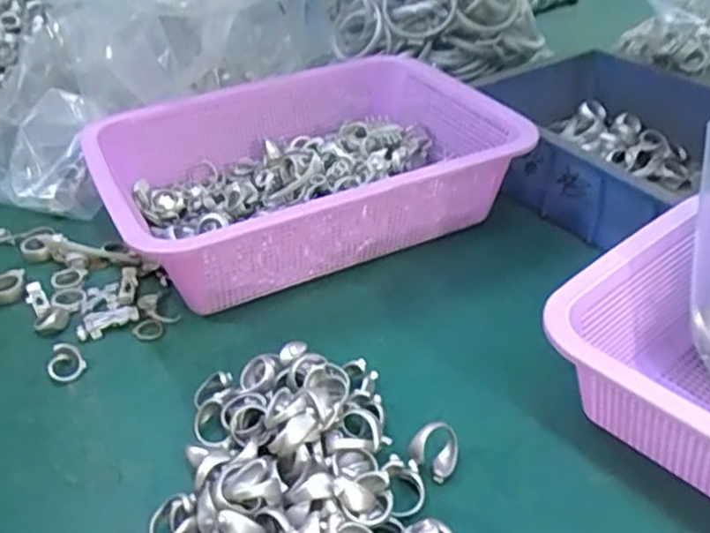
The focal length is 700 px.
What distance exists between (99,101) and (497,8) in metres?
0.395

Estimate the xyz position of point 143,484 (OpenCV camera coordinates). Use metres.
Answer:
(-0.112, 0.115, 0.364)

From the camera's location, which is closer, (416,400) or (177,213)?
(416,400)

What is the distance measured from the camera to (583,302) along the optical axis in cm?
36.9

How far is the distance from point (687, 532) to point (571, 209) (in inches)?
10.13

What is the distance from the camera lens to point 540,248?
0.528 metres

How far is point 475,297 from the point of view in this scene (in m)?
0.489

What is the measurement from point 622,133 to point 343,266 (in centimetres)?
28.5

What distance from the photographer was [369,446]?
35.5cm

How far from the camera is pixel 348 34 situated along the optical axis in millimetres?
744

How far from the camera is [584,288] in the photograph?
0.373 m

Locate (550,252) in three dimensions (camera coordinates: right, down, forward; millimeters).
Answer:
(146, -10, 523)

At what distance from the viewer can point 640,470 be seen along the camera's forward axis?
368 mm

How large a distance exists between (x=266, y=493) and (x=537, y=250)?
29.5 centimetres

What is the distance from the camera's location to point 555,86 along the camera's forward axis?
0.646 m

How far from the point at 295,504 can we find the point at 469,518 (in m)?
0.087

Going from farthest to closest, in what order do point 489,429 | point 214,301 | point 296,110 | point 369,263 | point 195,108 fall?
1. point 296,110
2. point 195,108
3. point 369,263
4. point 214,301
5. point 489,429

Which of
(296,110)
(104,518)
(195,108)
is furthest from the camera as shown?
(296,110)

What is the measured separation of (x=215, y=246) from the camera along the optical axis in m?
0.412

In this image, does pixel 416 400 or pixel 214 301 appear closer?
pixel 416 400

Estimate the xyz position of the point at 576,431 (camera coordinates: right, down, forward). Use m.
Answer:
(0.122, 0.091, 0.388)

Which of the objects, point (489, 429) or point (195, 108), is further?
point (195, 108)
